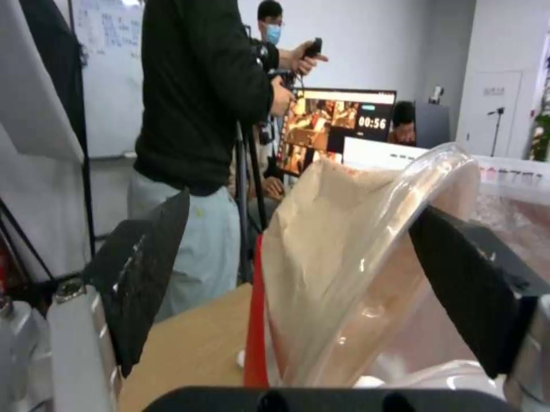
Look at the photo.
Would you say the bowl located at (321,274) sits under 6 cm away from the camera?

Nope.

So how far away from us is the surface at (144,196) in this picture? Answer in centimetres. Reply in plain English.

About 86.1 cm.

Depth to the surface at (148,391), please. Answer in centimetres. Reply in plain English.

Depth: 45.9 cm.

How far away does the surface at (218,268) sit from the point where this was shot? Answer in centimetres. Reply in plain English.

The camera is 92.7 cm from the surface at (218,268).

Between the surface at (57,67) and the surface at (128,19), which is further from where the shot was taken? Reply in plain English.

The surface at (128,19), by depth.

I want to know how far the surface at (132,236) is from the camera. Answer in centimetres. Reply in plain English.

The depth is 8.9 cm.

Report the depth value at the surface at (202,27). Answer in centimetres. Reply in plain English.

It's roughly 70.6 cm from the lens.

